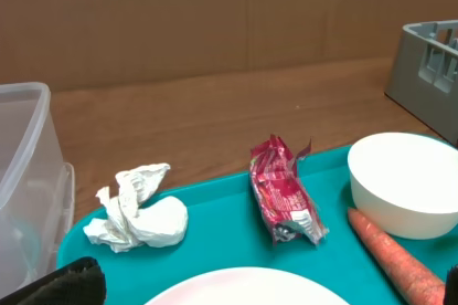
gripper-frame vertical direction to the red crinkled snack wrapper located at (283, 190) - down
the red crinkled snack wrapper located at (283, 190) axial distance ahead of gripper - 22.4 cm
